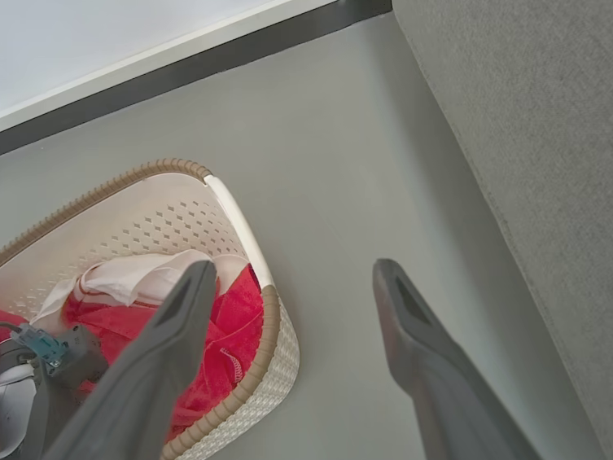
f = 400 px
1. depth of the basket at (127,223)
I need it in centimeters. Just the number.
38
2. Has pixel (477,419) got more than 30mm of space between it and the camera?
yes
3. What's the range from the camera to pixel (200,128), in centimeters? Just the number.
58
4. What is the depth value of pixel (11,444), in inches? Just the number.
9
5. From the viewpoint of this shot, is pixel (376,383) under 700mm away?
yes
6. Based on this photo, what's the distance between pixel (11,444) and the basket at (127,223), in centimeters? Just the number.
20
